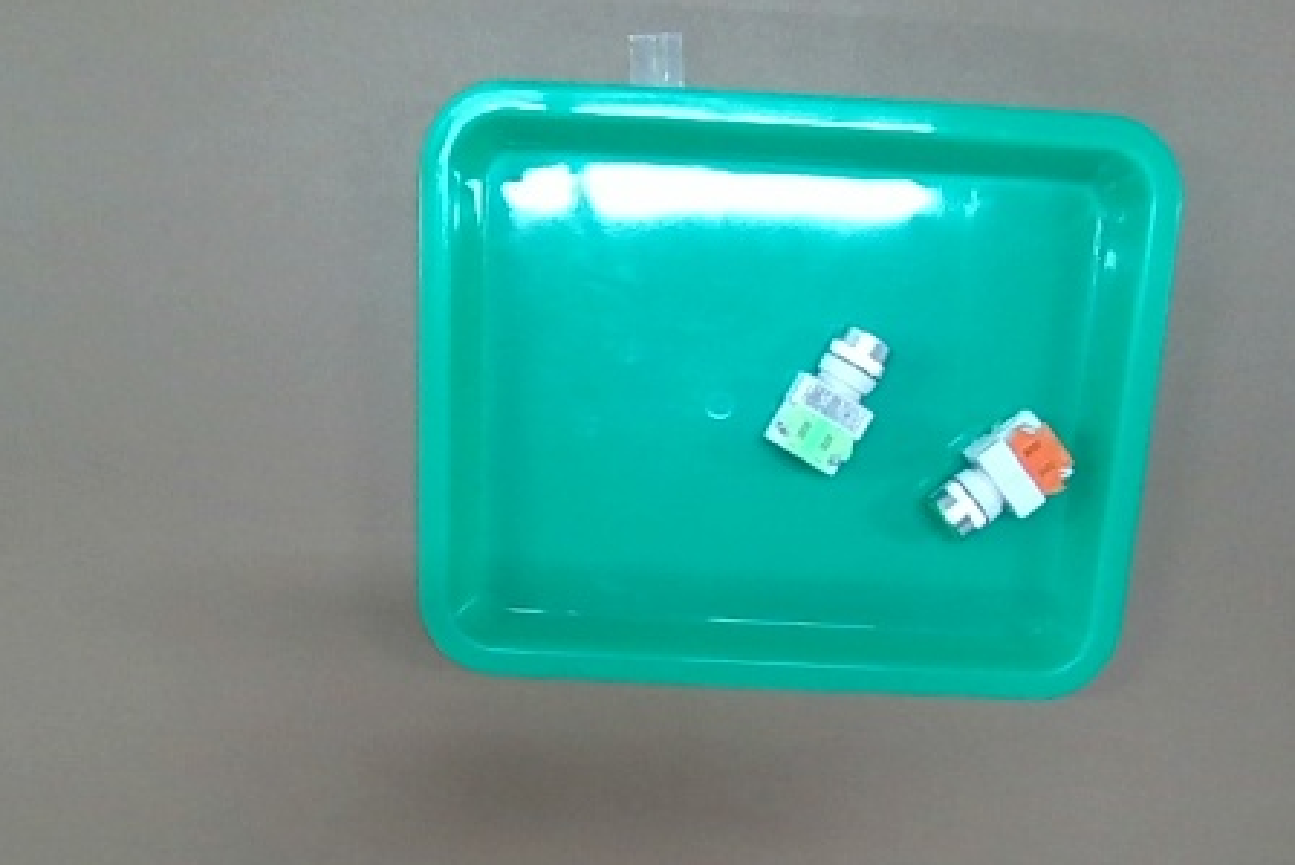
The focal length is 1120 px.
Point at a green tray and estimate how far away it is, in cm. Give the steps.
Pixel: (646, 256)
Opposite edges: (424, 373), (1151, 410)
Span in pixels = √((1151 - 424)² + (410 - 373)²) = 728 px
Real span ≈ 32.6 cm
Depth = focal length × real span / span in pixels = 1120 × 32.6 / 728 = 50.2 cm
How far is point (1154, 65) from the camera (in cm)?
49.4
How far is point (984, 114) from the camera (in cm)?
48.0
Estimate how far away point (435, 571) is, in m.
0.513
